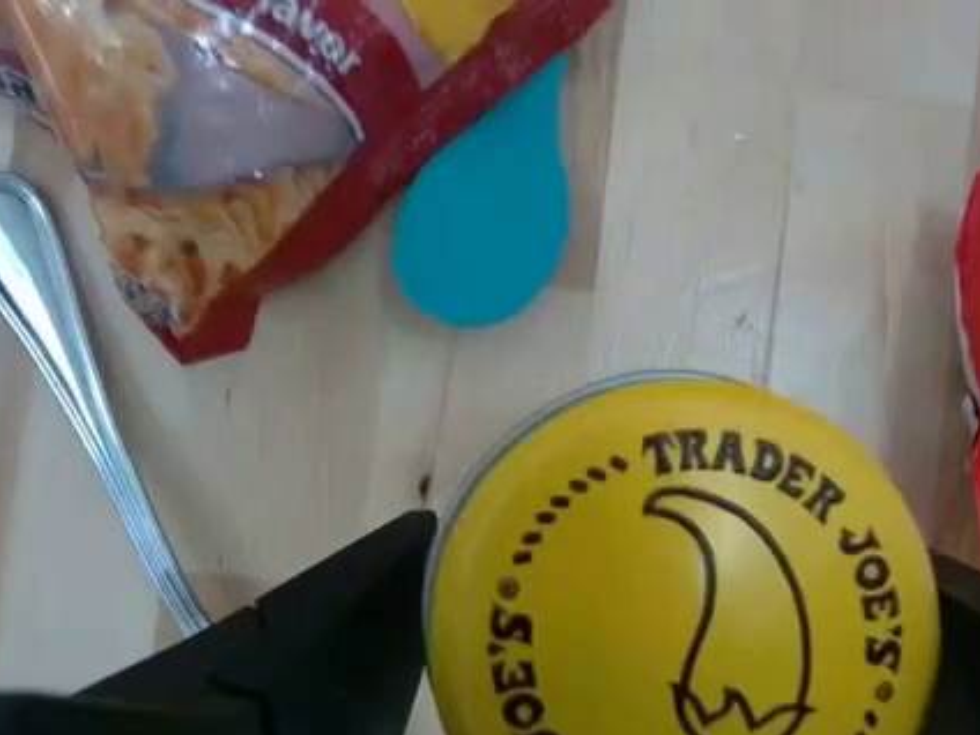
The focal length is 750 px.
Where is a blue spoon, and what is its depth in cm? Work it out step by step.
Location: (484, 211)
Edge pixels: (456, 142), (556, 266)
Apparent size = sqrt((556 - 456)**2 + (266 - 142)**2) = 159 px
True size ~ 3.6 cm
Depth = focal length * true size / apparent size = 750 * 3.6 / 159 = 17.0 cm
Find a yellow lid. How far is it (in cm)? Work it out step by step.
Location: (685, 609)
Edge pixels: (428, 604), (934, 604)
Apparent size = 934 - 428 = 506 px
True size ~ 4.9 cm
Depth = focal length * true size / apparent size = 750 * 4.9 / 506 = 7.3 cm
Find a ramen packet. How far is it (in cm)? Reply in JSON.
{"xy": [248, 114], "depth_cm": 13.0}
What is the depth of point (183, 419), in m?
0.169
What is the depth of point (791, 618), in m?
0.069
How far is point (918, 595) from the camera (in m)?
0.072
